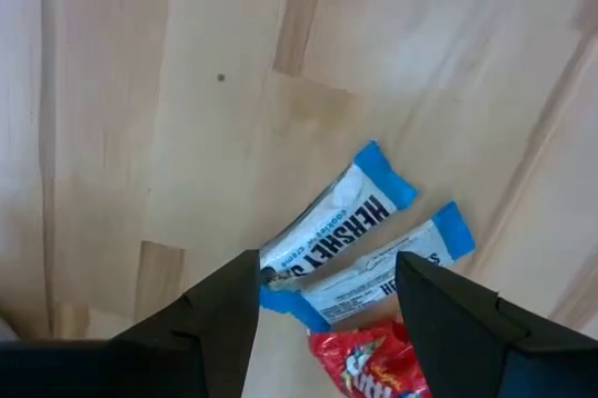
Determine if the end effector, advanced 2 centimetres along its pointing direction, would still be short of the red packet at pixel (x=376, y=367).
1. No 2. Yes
2

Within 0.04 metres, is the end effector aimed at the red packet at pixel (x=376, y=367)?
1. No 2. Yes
1

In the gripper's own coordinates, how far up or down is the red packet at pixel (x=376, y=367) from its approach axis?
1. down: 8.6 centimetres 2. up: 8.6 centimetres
1

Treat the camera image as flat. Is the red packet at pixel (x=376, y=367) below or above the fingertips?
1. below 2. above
1

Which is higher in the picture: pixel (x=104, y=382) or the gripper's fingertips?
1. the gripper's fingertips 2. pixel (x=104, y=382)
1

